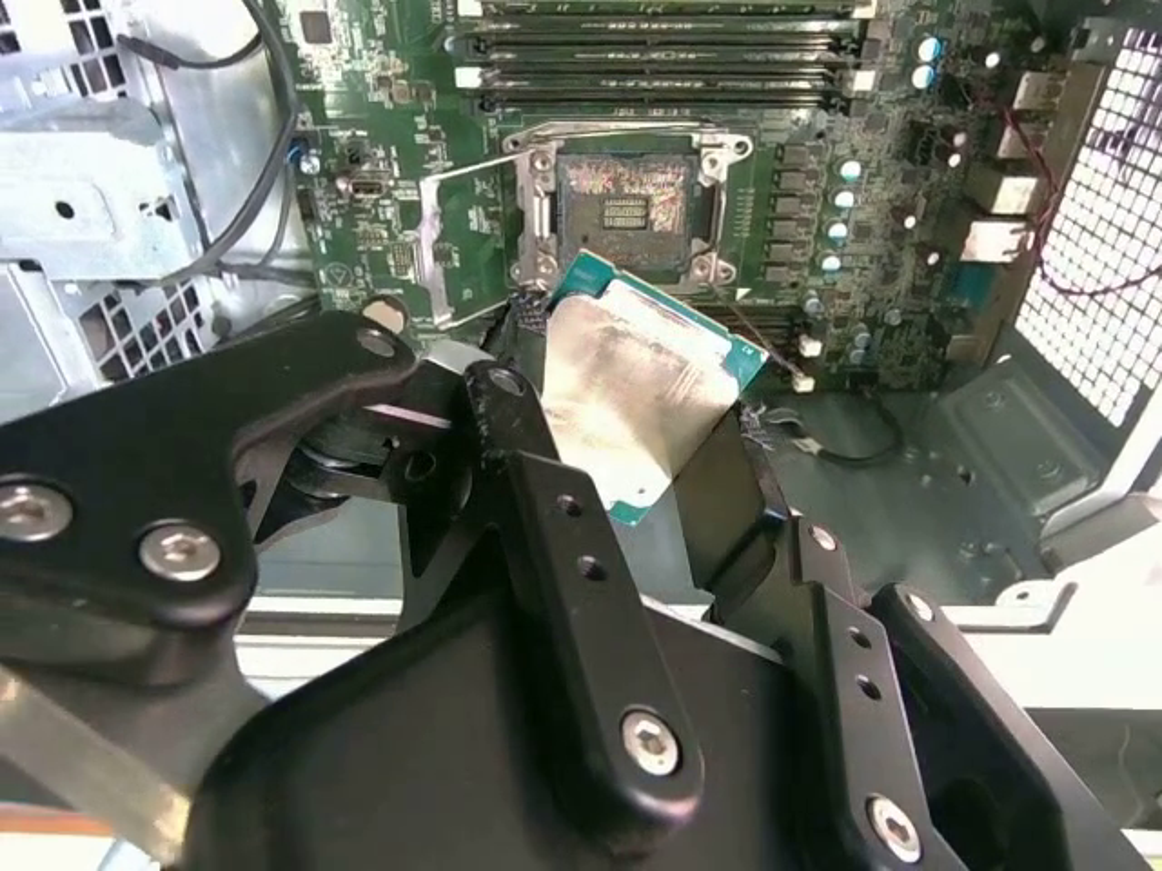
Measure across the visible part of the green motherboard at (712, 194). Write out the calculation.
True size ≈ 28.3 cm
Opposite edges: (300, 194), (963, 194)
Size in the image = 963 - 300 = 663 px
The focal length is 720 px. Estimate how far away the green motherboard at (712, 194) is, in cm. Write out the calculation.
Distance from the camera = focal length × true size / size in the image = 720 × 28.3 / 663 = 30.7 cm
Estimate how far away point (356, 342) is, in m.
0.101
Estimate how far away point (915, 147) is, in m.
0.292
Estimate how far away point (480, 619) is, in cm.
7.4
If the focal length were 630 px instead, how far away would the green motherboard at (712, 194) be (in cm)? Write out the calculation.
Distance from the camera = focal length × true size / size in the image = 630 × 28.3 / 663 = 26.9 cm
